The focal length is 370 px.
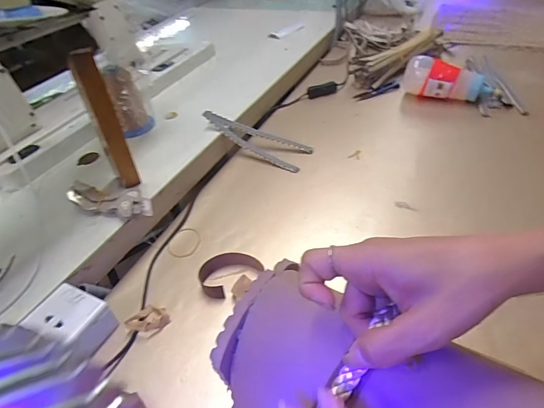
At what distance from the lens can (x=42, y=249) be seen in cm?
45.9

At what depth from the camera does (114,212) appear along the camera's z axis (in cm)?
47.7

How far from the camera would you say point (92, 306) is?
0.382 m

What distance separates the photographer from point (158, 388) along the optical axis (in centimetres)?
34.3

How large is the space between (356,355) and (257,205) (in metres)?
0.319

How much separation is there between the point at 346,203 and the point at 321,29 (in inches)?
31.60

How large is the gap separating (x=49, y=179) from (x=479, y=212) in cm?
60.9

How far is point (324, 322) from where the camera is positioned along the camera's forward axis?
254 mm

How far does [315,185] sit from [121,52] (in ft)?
1.790

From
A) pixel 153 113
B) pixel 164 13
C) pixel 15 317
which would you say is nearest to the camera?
pixel 15 317

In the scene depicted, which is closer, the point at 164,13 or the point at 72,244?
the point at 72,244

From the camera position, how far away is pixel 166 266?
459 mm

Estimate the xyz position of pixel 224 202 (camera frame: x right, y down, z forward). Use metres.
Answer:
(-0.067, -0.003, 0.531)

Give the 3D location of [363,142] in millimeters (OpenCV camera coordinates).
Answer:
(145, -97, 595)

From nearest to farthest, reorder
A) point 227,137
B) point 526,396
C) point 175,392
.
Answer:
point 526,396
point 175,392
point 227,137

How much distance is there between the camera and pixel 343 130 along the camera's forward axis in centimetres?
63.0

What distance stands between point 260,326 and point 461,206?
0.351 metres

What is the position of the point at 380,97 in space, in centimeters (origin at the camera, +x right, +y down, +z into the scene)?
(20.6, -20.2, 70.4)

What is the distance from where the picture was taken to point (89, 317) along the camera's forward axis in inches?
14.65

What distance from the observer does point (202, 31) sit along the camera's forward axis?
122.5cm

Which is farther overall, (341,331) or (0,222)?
(0,222)

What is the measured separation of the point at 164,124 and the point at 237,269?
34.2cm
